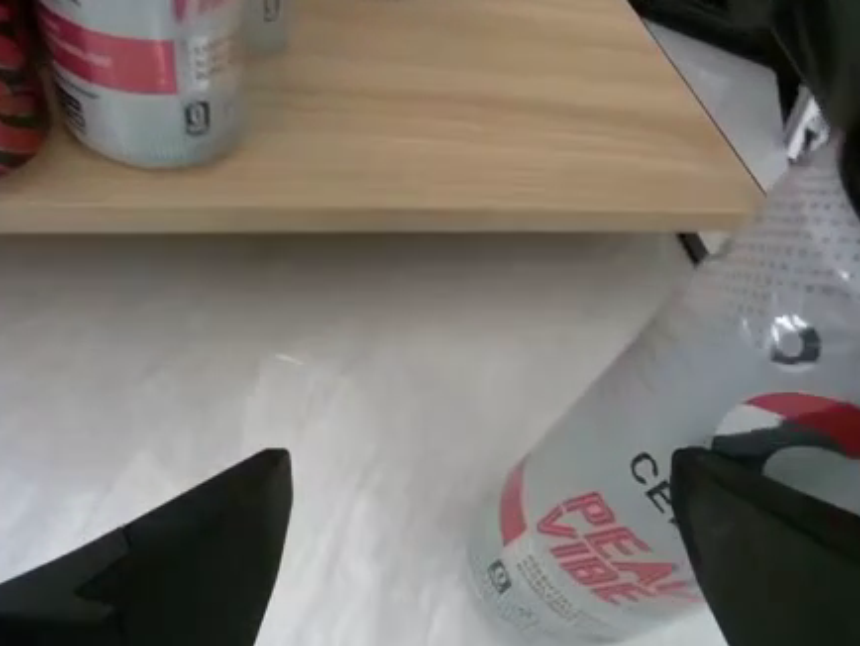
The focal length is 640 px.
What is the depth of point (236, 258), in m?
0.252
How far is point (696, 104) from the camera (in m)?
0.312
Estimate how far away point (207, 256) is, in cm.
24.9
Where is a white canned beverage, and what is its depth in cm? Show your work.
Location: (147, 56)
Opposite edges: (56, 84), (240, 84)
Apparent span = 240 − 56 = 184 px
Real span ≈ 5.1 cm
Distance from the camera = focal length × real span / apparent span = 640 × 5.1 / 184 = 17.7 cm
